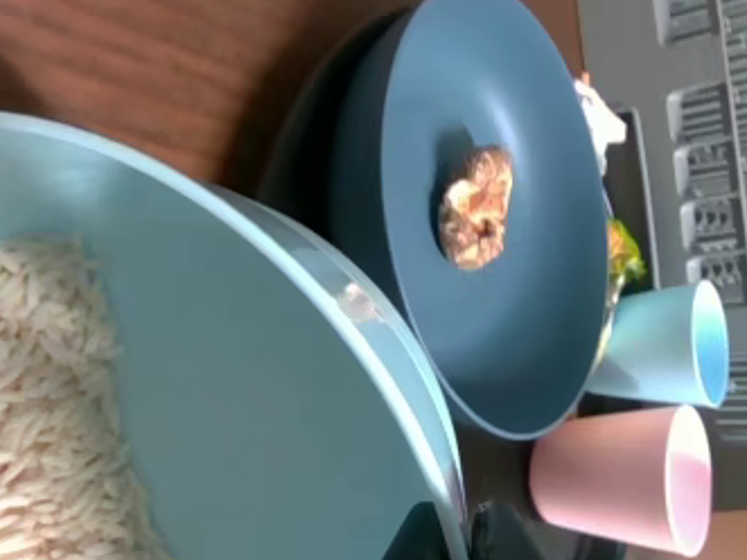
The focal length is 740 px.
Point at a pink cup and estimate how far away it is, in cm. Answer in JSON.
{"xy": [621, 473], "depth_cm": 37.0}
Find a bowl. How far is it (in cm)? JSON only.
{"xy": [461, 86], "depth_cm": 36.7}
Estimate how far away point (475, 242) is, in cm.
34.9
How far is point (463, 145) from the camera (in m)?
0.378
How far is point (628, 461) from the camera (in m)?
0.371
